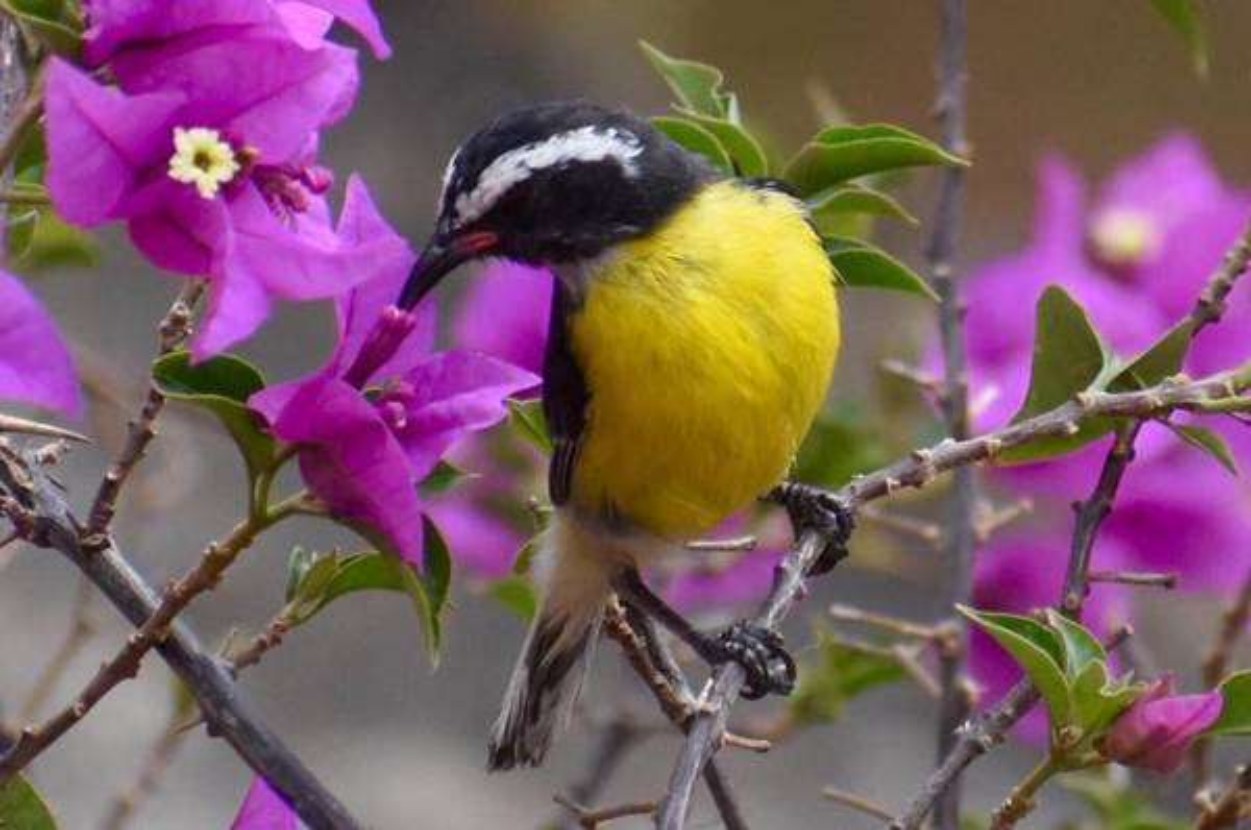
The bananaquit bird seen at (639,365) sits 47.6 centimeters from the camera.
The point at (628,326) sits 47.6 centimeters from the camera.
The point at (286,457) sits 36.0 centimeters from the camera.
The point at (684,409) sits 47.6 centimeters from the camera.
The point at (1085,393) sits 40.3 centimeters from the camera.
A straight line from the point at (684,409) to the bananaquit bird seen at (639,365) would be 0.9 centimeters long.
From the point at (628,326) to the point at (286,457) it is 12.3 centimeters.
